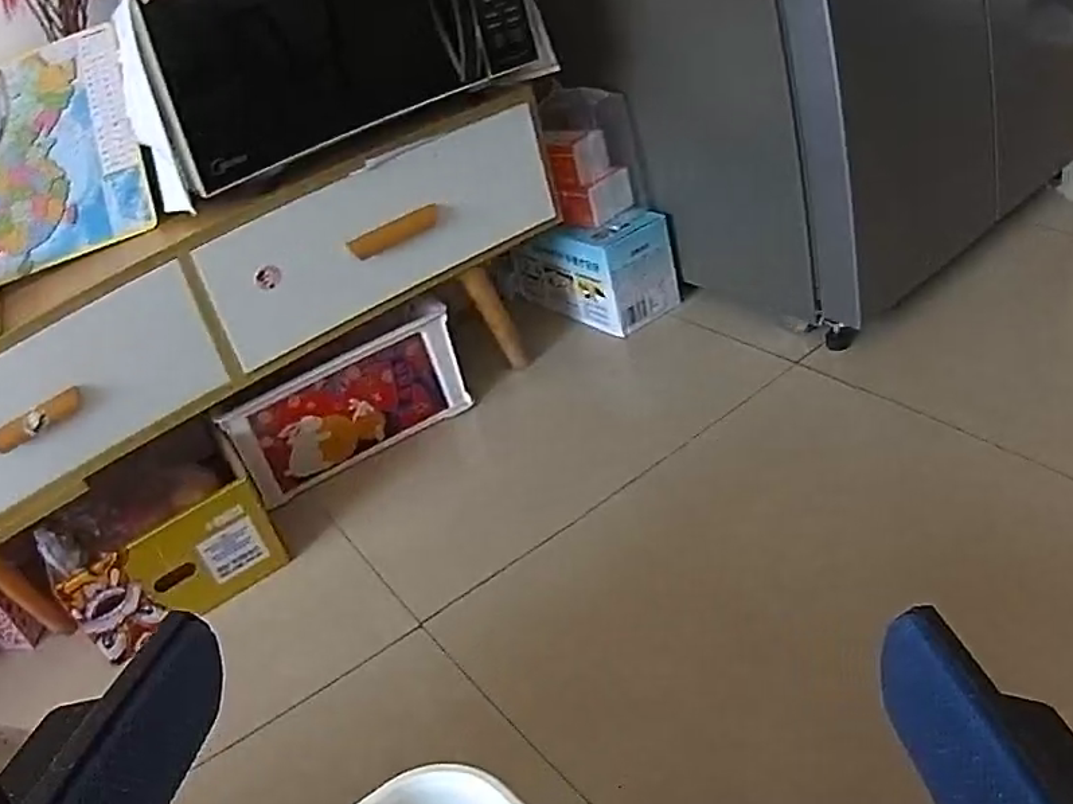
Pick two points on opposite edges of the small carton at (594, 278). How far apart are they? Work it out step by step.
Physical size ≈ 16.3 cm
Edge pixels: (582, 230), (609, 333)
Size in the image = sqrt((609 - 582)^2 + (333 - 230)^2) = 106 px
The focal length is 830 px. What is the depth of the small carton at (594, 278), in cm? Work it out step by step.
Distance from the camera = focal length * physical size / size in the image = 830 * 16.3 / 106 = 127.6 cm
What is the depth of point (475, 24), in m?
0.924
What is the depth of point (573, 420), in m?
1.099
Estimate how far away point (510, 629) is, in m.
0.813
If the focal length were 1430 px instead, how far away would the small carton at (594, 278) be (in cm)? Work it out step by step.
Distance from the camera = focal length * physical size / size in the image = 1430 * 16.3 / 106 = 219.9 cm
